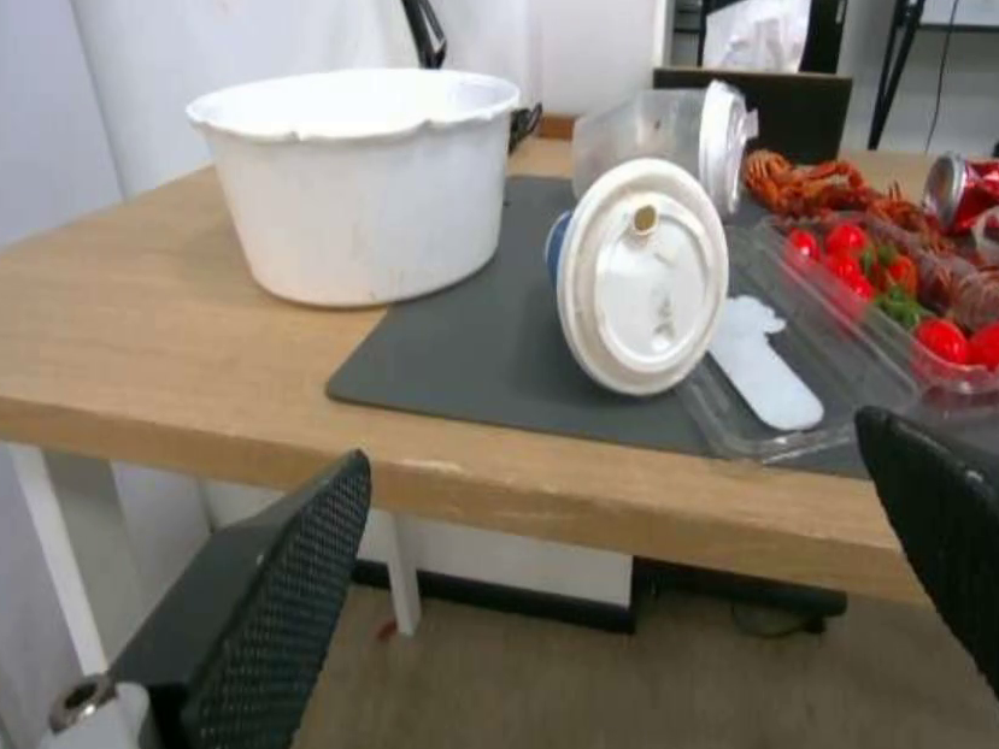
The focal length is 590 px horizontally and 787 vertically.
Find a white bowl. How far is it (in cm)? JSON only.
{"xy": [362, 176], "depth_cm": 34.6}
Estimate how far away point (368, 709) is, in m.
1.025
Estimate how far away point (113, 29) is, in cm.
92.1
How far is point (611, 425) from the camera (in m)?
0.294
